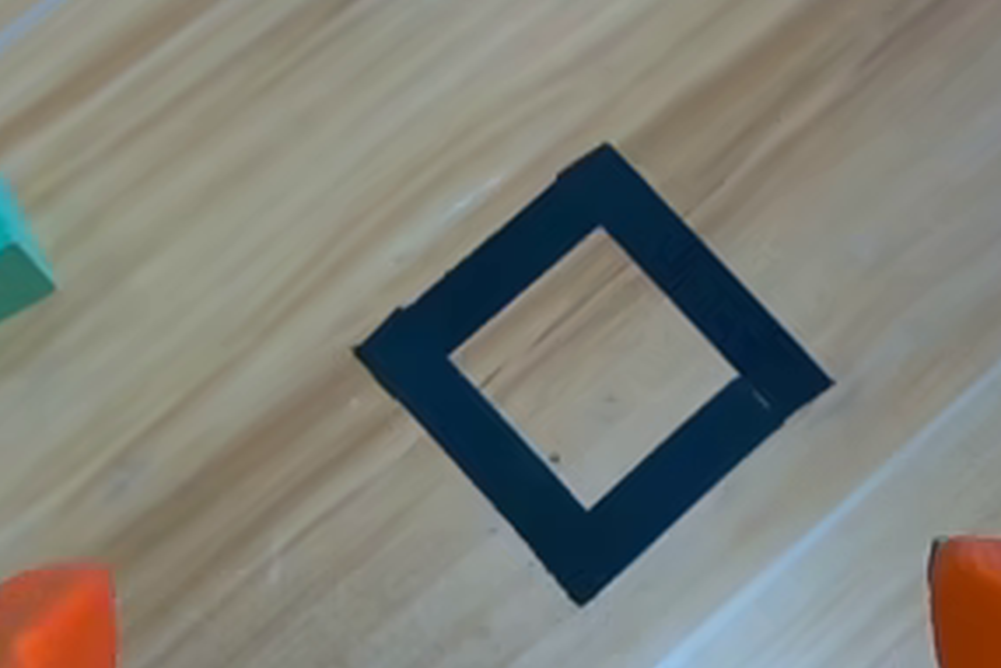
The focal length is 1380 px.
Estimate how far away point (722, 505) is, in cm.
40.4
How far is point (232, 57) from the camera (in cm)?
43.4
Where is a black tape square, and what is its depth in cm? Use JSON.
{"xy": [603, 197], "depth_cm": 42.1}
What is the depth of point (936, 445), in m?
0.405
